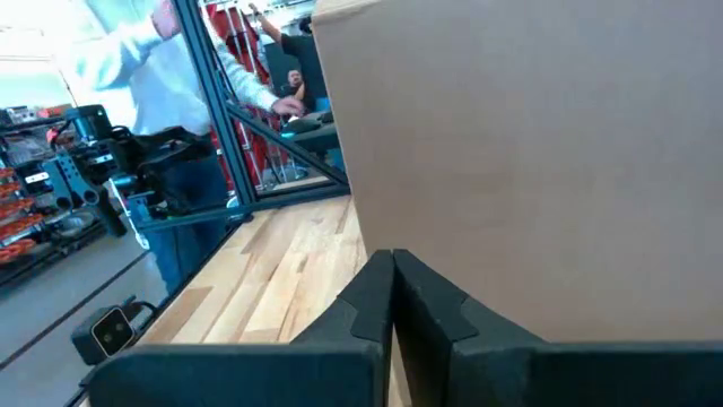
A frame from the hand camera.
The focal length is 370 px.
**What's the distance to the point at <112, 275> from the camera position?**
275.7 centimeters

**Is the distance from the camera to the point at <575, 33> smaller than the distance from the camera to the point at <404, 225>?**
yes

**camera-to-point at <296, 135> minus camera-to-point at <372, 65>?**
89.1 centimeters

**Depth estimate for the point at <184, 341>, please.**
40.8 centimeters

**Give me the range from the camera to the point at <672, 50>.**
17.1 centimeters

